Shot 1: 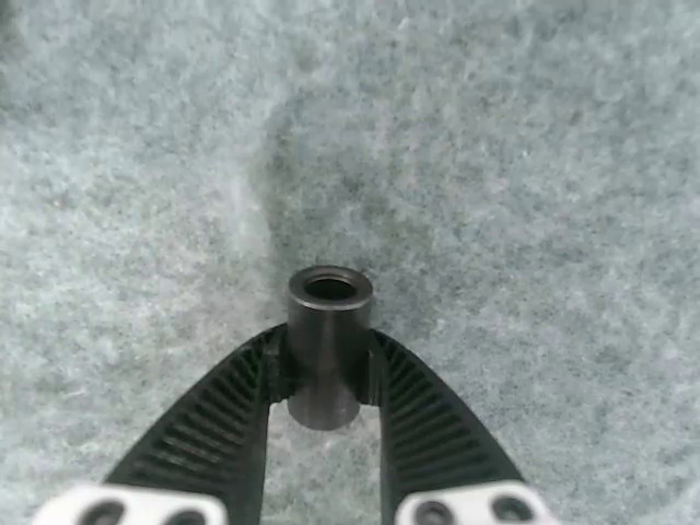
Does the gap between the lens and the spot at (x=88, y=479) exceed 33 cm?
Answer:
No
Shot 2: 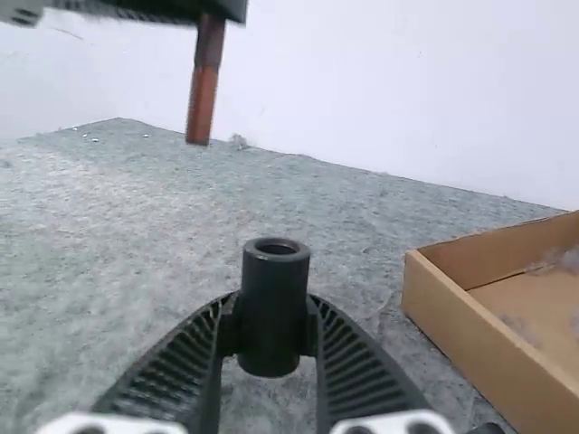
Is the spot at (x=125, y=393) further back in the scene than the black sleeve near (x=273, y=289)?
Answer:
No
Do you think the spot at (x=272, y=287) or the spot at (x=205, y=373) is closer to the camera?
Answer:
The spot at (x=205, y=373)
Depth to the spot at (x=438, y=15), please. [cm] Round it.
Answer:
About 36 cm
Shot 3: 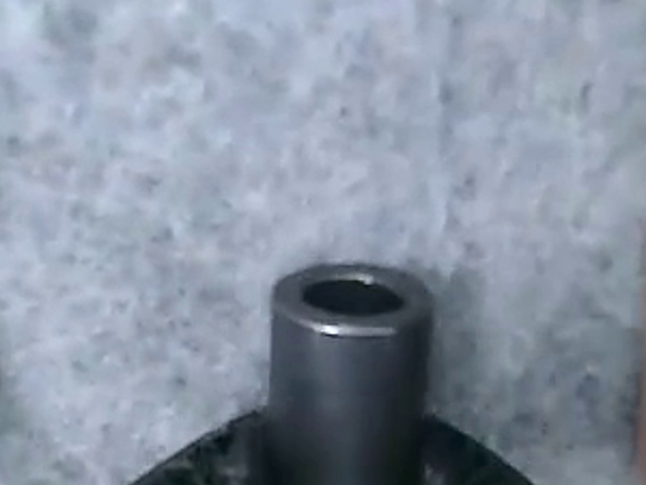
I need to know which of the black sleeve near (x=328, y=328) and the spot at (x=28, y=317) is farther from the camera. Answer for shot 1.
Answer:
The spot at (x=28, y=317)
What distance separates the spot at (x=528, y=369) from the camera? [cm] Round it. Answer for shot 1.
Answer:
About 13 cm
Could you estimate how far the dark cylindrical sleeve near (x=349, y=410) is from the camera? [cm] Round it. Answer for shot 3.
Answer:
About 11 cm
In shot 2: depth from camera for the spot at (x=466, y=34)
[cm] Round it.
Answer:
About 36 cm
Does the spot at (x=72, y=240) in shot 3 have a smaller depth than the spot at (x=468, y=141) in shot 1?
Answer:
No
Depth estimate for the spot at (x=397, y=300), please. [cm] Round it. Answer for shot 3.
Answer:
About 12 cm
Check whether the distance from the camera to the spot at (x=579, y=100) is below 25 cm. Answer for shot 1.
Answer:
Yes
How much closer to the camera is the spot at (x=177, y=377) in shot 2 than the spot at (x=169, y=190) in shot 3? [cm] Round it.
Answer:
5 cm
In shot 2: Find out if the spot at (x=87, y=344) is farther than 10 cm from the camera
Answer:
Yes
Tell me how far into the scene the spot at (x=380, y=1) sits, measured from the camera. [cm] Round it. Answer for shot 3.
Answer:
About 13 cm
